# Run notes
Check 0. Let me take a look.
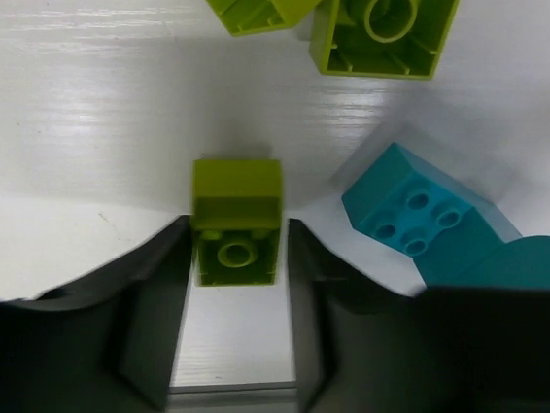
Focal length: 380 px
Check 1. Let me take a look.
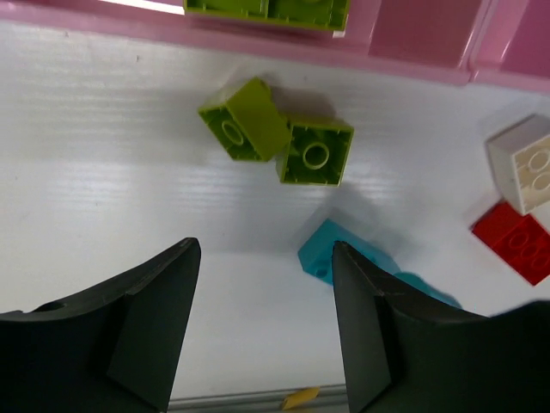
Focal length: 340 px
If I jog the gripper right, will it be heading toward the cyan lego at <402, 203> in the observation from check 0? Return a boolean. true
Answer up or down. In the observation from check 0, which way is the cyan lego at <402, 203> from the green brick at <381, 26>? down
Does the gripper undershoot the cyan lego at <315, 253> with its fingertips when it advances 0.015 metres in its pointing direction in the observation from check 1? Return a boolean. true
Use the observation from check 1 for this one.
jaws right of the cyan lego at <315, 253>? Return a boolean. false
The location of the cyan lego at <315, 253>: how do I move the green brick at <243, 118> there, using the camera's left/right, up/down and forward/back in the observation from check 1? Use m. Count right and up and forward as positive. 0.038, -0.065, 0.061
